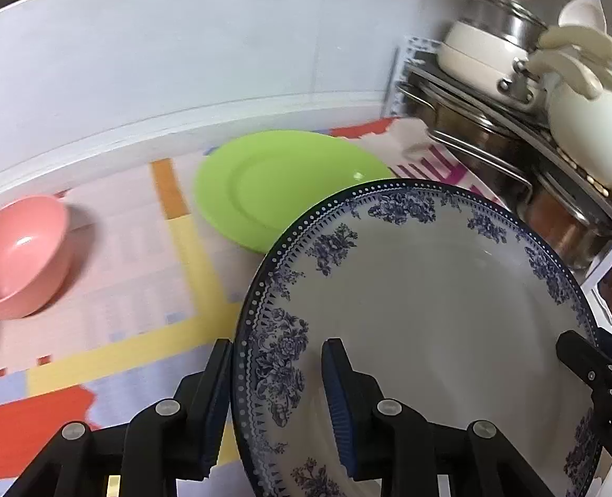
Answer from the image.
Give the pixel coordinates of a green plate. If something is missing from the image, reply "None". (282, 187)
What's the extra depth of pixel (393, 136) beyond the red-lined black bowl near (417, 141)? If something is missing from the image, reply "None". None
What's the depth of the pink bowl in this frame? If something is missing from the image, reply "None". 20.9 cm
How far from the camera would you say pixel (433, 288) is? 14.9 cm
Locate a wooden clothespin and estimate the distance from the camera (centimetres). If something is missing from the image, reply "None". None
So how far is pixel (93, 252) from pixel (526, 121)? 49.9 cm
